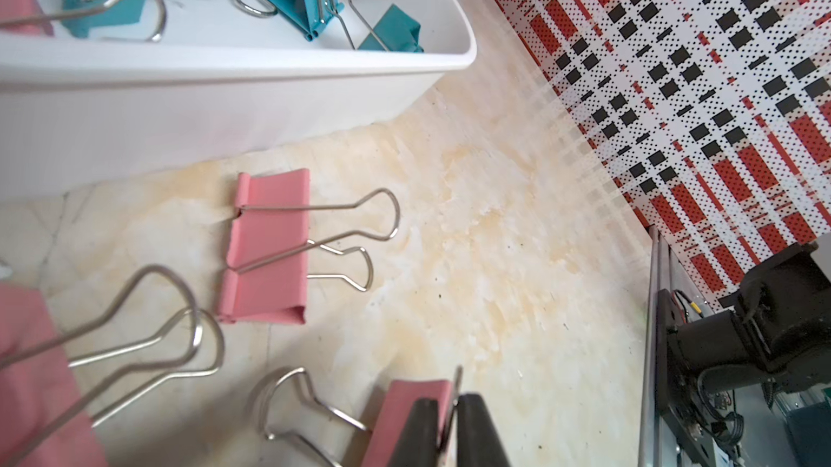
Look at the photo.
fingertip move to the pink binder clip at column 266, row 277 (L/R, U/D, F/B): 0.057m to the left, 0.017m up and 0.034m forward
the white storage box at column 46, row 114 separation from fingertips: 0.104m
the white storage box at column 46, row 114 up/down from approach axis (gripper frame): 0.072m up
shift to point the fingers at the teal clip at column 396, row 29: 0.024m to the left and 0.082m up
